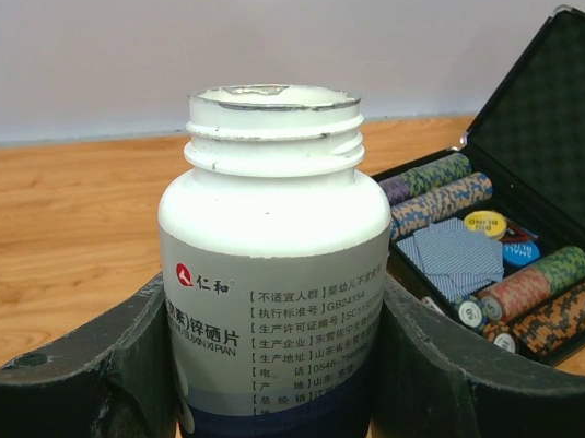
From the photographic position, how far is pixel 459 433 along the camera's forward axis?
0.07 meters

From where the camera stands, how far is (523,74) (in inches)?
24.30

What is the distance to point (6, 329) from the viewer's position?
1.593 feet

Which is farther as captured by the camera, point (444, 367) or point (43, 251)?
point (43, 251)

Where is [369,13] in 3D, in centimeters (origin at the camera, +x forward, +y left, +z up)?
(66.9, -10.8, 29.2)

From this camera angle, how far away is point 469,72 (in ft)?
2.52

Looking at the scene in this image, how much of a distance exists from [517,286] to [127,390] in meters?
0.50

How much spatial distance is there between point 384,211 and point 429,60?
71.7cm

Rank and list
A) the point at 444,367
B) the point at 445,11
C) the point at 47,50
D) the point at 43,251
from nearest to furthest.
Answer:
the point at 444,367, the point at 43,251, the point at 47,50, the point at 445,11

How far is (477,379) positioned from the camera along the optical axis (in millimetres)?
65

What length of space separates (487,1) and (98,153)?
1.998ft

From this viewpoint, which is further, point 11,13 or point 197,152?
point 11,13

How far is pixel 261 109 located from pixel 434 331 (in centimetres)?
5.4

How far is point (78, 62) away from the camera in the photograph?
645mm

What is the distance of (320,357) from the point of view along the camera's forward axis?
9.3 cm

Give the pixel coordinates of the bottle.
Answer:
[275,223]

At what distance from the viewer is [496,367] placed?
0.242ft

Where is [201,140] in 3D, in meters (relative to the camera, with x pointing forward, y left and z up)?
(0.085, 0.016, 0.014)
